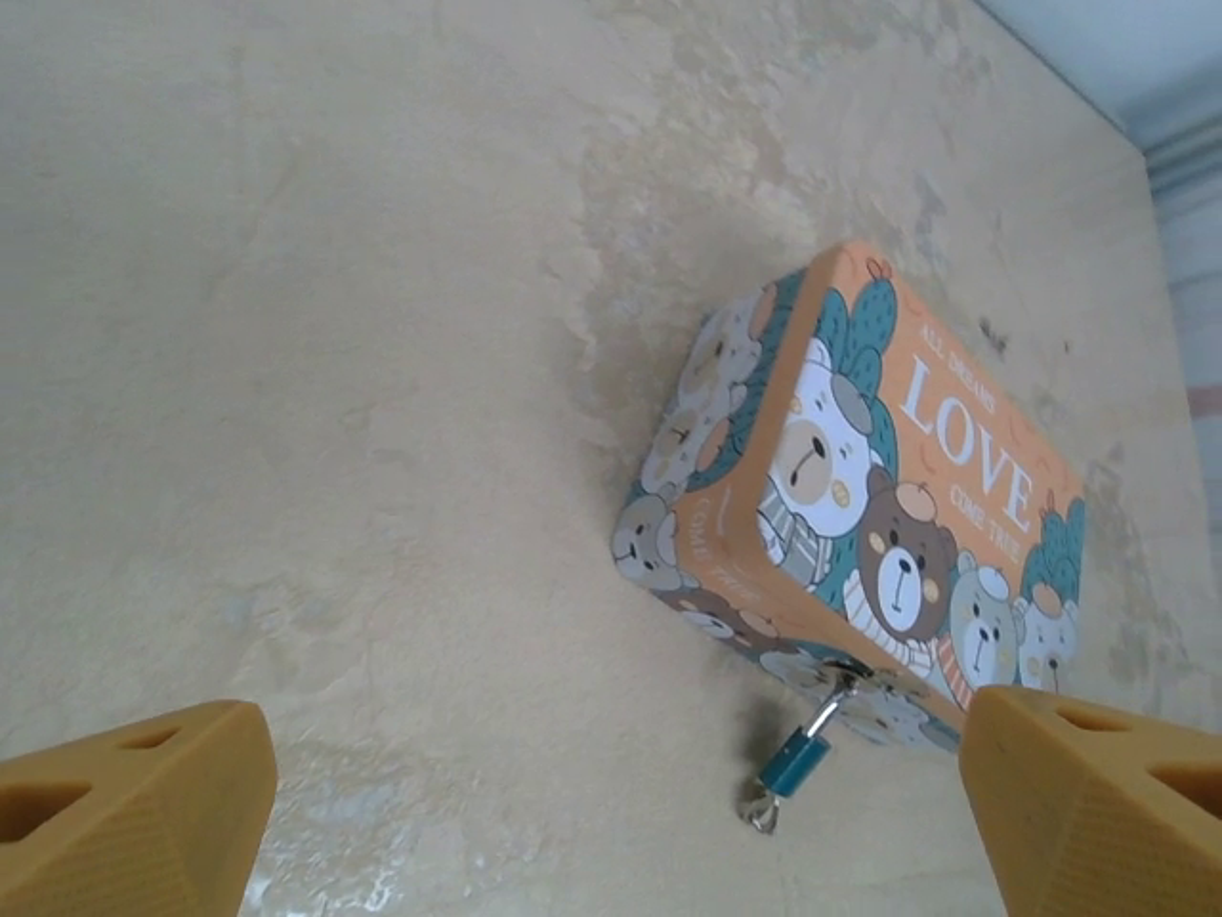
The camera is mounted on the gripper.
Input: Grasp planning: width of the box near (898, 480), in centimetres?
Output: Close to 18.7 centimetres.
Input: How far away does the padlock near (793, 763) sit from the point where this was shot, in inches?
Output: About 10.4 inches from the camera.
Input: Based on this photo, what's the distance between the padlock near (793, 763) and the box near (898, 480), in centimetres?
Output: Close to 10.7 centimetres.
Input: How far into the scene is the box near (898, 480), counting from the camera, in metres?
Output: About 0.244 metres.
